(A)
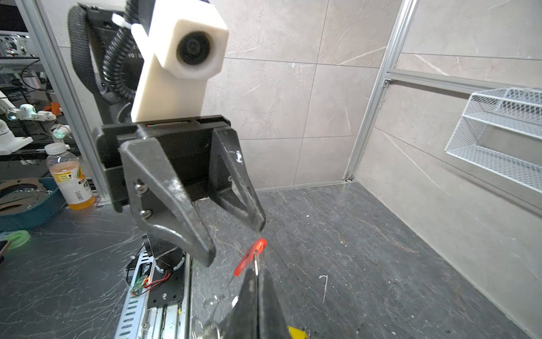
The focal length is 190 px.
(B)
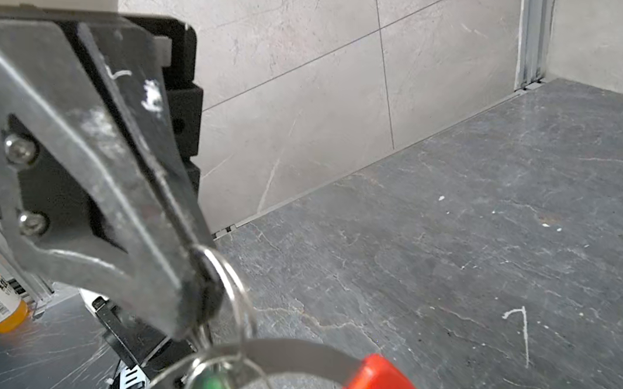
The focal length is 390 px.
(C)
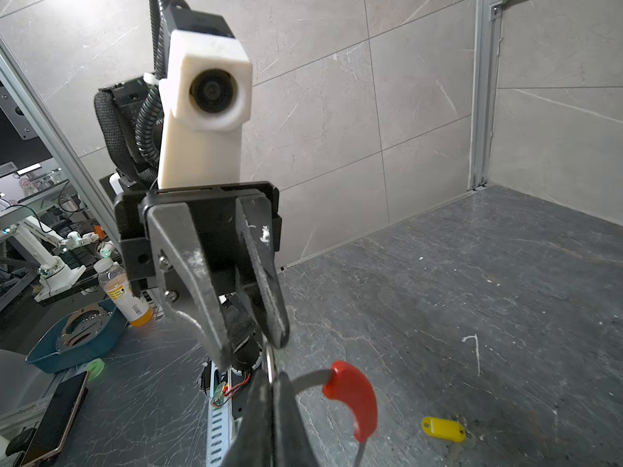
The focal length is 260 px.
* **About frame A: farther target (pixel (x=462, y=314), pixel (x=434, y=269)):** Pixel (x=434, y=269).
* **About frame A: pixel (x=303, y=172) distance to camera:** 876 millimetres.
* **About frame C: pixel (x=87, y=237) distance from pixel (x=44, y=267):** 219 millimetres.
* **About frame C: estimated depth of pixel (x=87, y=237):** 949 millimetres.
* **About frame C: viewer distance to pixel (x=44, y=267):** 932 millimetres.
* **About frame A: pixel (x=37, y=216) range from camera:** 534 millimetres.
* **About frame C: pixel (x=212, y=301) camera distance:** 110 millimetres.
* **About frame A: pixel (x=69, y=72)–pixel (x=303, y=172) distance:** 843 millimetres.
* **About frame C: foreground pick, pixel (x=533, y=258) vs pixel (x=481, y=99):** Pixel (x=533, y=258).
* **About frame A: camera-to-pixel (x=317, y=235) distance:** 598 millimetres.
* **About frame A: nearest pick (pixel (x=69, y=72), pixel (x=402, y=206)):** Pixel (x=69, y=72).
